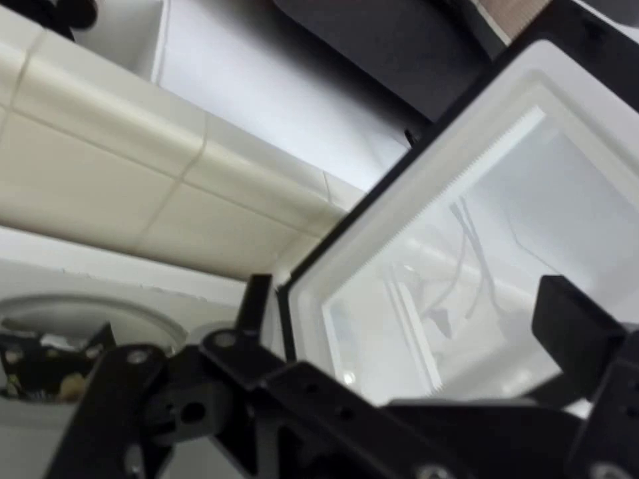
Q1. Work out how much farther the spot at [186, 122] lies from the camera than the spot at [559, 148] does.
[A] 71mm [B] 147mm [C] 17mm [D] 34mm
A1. [A] 71mm

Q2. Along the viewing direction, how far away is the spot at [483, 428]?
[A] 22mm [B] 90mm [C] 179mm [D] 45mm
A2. [B] 90mm

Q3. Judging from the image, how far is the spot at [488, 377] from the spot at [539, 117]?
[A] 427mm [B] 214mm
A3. [B] 214mm

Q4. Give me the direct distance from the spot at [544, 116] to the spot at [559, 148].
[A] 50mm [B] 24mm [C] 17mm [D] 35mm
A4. [D] 35mm

